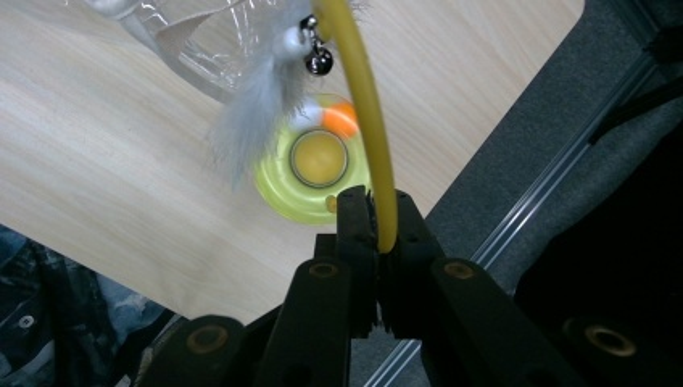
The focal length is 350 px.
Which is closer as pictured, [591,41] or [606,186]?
[591,41]

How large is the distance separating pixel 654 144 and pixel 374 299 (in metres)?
1.514

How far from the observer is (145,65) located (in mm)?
350

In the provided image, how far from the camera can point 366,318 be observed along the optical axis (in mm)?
81

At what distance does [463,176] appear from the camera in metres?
1.161

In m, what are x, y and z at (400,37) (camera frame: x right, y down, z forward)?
(0.067, -0.174, 0.393)

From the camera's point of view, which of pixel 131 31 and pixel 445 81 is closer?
pixel 131 31

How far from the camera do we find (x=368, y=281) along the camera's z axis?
0.265 ft

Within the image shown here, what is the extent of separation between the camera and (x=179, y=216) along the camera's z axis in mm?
391

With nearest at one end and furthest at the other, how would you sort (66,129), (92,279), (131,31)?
(131,31)
(66,129)
(92,279)

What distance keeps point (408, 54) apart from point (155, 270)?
1.250 ft

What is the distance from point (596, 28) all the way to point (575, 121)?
293 millimetres

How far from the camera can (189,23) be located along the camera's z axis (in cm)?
21.8

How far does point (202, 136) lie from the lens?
375 mm

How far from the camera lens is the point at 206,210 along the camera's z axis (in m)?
0.395

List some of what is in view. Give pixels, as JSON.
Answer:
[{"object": "thin yellow wand", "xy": [366, 121]}, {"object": "small bell", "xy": [319, 60]}]

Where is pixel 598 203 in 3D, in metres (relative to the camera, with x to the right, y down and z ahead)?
(0.904, 0.038, 1.220)

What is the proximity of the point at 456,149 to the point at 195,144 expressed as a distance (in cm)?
30.6
